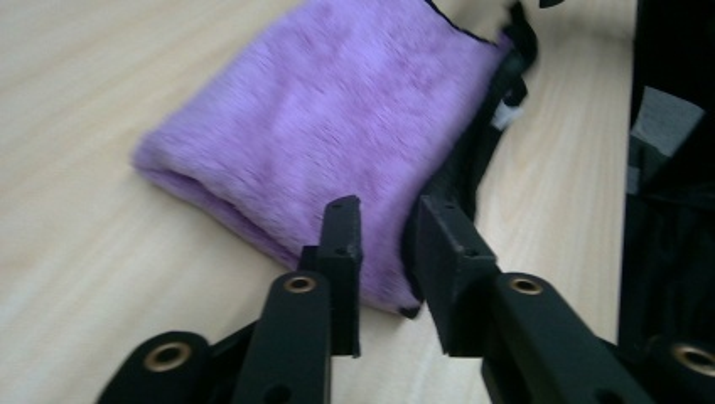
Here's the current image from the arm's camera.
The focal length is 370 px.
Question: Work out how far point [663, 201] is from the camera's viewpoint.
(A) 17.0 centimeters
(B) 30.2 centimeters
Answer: B

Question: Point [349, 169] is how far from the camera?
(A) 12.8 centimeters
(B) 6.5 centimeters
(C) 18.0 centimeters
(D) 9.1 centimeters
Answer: C

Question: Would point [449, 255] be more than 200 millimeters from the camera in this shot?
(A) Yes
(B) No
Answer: B

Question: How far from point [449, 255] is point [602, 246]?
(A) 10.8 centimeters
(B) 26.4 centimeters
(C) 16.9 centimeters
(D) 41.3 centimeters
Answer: C

